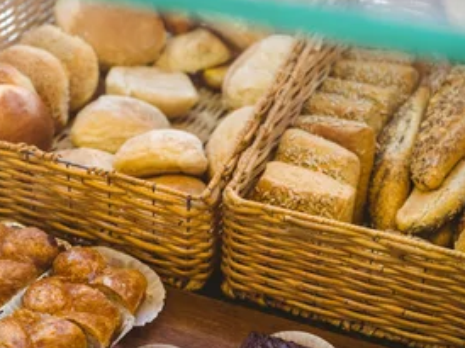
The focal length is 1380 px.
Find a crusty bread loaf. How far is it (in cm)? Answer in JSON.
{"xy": [396, 162], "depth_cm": 117.2}
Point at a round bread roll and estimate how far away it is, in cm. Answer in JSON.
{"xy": [112, 29], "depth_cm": 141.0}
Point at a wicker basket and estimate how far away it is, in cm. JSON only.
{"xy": [70, 185], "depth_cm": 115.4}
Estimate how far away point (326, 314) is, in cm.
110.7
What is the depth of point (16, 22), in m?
1.42
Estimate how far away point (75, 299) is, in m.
1.09
